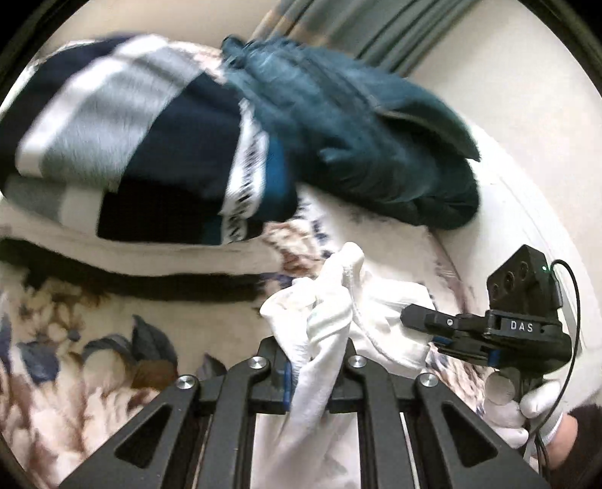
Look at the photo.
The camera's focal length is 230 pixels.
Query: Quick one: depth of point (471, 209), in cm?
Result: 66.8 centimeters
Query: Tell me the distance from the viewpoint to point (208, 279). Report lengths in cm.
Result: 17.5 centimeters
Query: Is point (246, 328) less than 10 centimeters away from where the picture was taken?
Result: nope
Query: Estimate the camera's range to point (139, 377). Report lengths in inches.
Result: 4.1 inches
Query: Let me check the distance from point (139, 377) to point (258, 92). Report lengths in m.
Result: 0.634 meters
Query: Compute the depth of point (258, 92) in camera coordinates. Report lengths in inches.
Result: 20.1 inches
